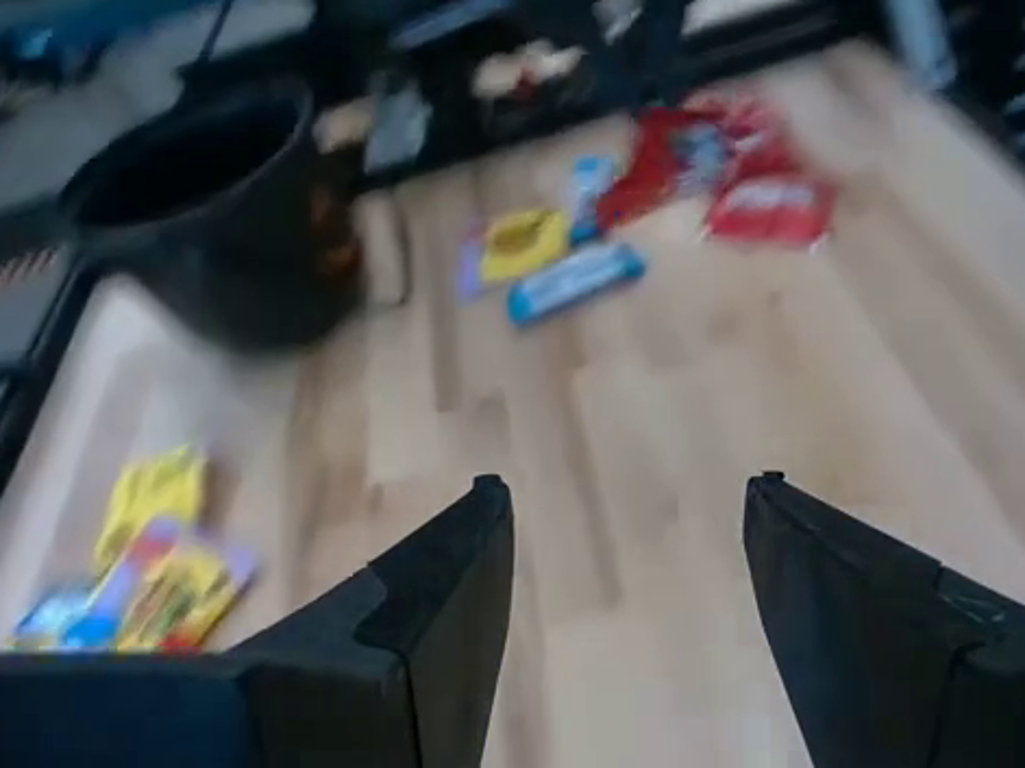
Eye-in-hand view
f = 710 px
more distant: the black bucket or the yellow packet at (162, 484) - The black bucket
the black bucket width estimate - 14.1 centimetres
